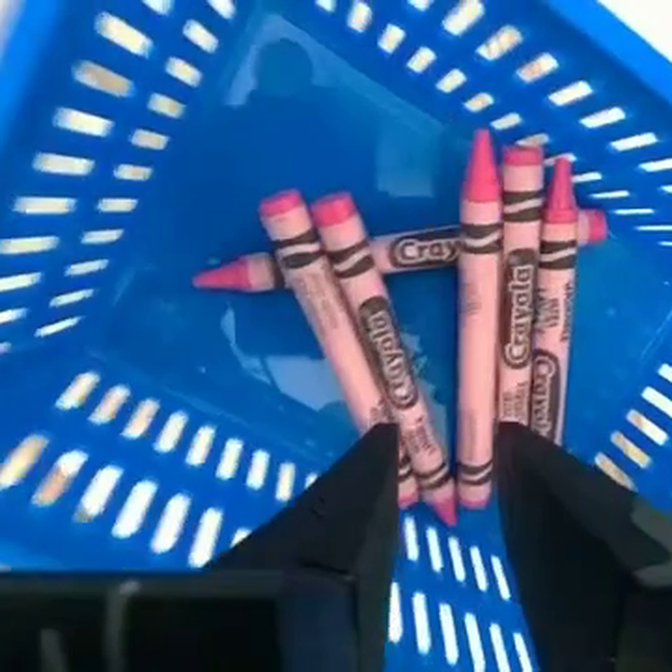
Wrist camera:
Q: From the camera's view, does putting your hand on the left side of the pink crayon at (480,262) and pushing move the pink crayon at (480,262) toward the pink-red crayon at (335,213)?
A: no
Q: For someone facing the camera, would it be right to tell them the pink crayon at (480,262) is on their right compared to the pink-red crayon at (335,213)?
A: no
